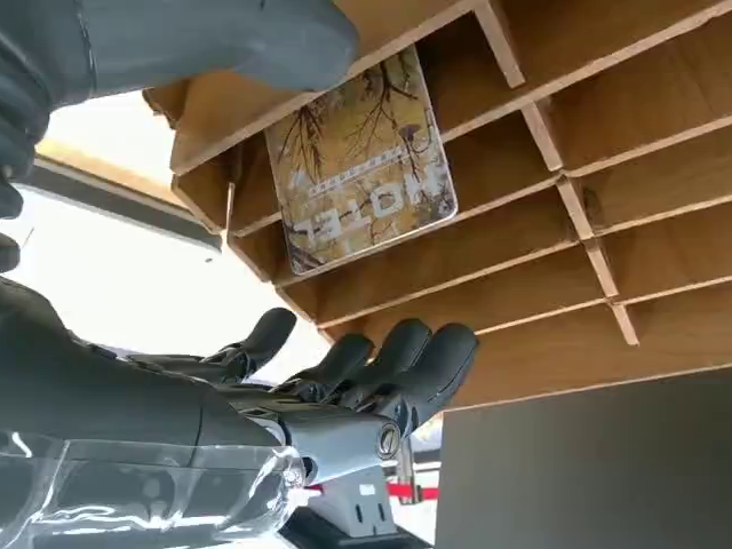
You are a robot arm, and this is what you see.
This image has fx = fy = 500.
(1) Does the photo show a brown patterned hotel card? Write 1 for yes and 0 for no.
Solution: 1
(2) What's the camera depth reading for pixel 591,114 (mm)? No need to be exact.
Solution: 136 millimeters
(3) What's the depth to pixel 491,146 (mm)? No need to be exact.
Solution: 148 millimeters
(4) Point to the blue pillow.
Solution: blue pillow not found
